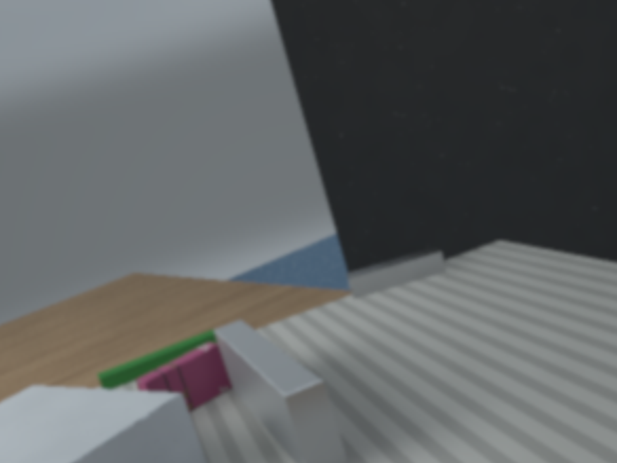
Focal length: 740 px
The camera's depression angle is 10°.
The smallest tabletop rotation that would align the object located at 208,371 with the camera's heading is 52°.
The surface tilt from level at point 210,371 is 90°.
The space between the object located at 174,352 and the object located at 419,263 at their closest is 106 mm.
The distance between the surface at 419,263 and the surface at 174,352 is 194 mm.
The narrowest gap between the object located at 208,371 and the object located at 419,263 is 144 mm.
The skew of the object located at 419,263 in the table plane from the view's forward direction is 89°.
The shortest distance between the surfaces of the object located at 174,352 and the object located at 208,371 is 82 mm.
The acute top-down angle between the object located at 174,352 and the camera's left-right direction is 22°.
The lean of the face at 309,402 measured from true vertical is 0°.
